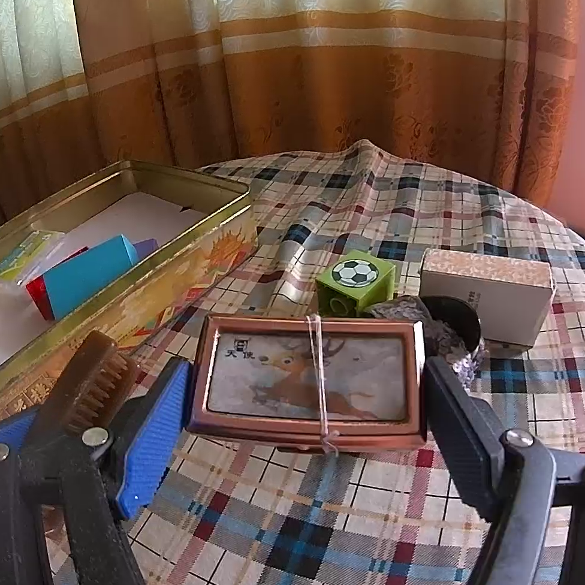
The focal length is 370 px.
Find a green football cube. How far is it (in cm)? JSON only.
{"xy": [358, 280], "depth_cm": 20.4}
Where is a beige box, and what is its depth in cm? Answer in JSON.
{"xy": [511, 291], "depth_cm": 17.4}
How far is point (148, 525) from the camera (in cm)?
12.4
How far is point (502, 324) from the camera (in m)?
0.18
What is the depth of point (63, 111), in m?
0.79
